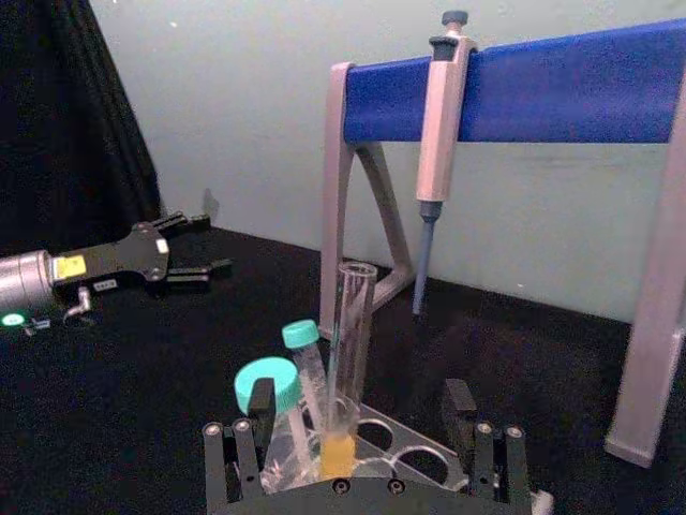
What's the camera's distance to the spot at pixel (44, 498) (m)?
0.319 m, roughly.

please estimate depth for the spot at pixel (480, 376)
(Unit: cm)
Estimated at 38.1 cm.

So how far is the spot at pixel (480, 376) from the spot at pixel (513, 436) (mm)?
I'd say 262 mm.

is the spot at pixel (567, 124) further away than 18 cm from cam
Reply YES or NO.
YES

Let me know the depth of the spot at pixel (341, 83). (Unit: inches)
15.7 in, roughly.

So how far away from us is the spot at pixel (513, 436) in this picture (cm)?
The spot at pixel (513, 436) sits about 13.4 cm away.

